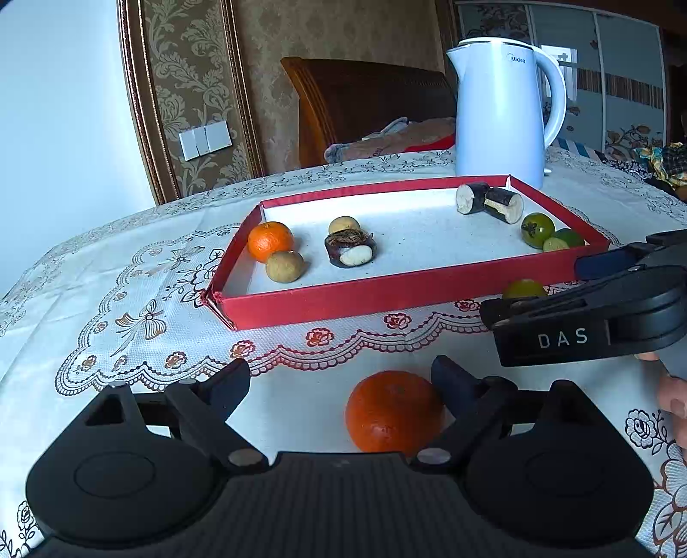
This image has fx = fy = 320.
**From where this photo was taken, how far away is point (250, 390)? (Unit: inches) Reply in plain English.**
The z-distance from the camera to point (250, 390) is 7.0 inches.

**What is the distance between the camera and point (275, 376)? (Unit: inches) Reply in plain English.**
Relative to the camera, point (275, 376) sits at a depth of 7.3 inches.

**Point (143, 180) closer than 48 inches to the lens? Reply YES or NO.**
YES.

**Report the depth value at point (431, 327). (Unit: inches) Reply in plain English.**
In this image, the depth of point (431, 327) is roughly 8.0 inches.

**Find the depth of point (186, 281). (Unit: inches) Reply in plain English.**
The z-distance from the camera to point (186, 281) is 11.7 inches.

